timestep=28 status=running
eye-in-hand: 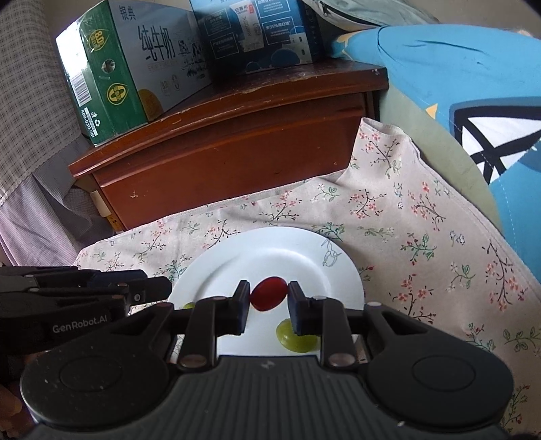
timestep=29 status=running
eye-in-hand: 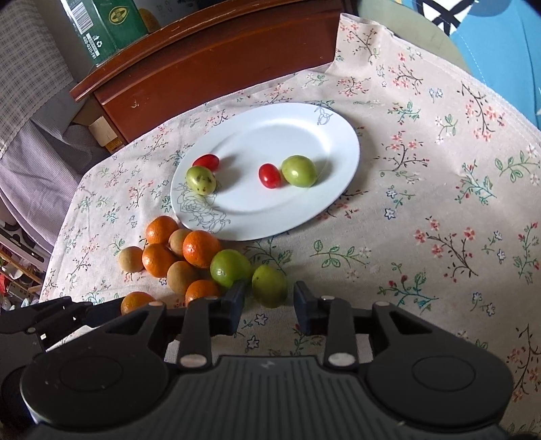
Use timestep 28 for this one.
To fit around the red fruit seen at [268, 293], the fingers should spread 2cm.
